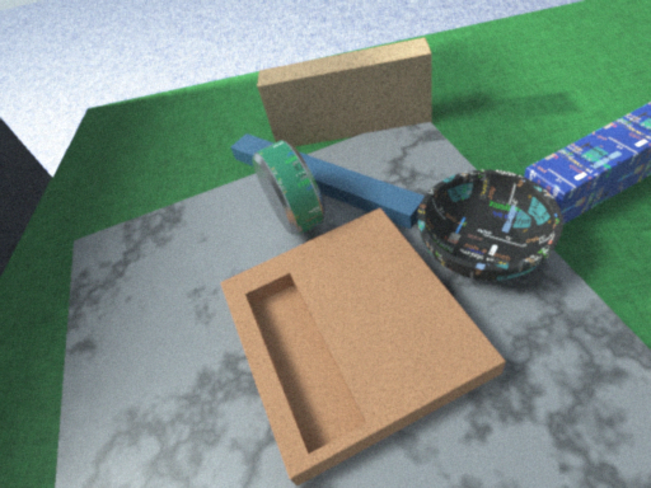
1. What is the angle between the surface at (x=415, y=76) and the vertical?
approximately 0°
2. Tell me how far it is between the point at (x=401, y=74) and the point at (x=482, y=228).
approximately 18.8 centimeters
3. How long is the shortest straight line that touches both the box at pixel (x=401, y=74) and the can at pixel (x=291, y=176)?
approximately 7.9 centimeters
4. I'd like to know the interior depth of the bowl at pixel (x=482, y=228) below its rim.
approximately 3.3 centimeters
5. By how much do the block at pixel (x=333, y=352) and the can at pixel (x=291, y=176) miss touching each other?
approximately 1.2 centimeters
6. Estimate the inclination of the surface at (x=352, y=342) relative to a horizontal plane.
approximately 0°
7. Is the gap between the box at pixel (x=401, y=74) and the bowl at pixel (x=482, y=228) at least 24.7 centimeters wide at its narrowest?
no
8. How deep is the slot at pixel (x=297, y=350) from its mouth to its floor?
approximately 1.8 centimeters
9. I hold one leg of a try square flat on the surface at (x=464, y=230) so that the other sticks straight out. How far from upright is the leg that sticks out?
approximately 0°
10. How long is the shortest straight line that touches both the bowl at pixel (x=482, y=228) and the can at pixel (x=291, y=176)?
approximately 8.2 centimeters
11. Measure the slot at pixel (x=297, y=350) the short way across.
approximately 4.2 centimeters
